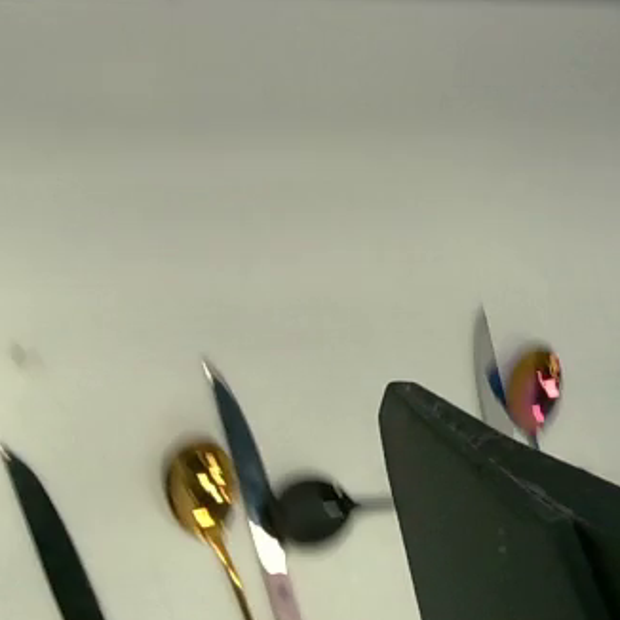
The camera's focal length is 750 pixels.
Q1. If you traced a finger across the picture starting from its right side, would it hit the gold spoon at column 202, row 484 after the black spoon at column 312, row 508?
A1. yes

Q2. Splitting the photo down the middle, which half would be safe to throw away if the gold spoon at column 202, row 484 is needed, left or right?
A2. right

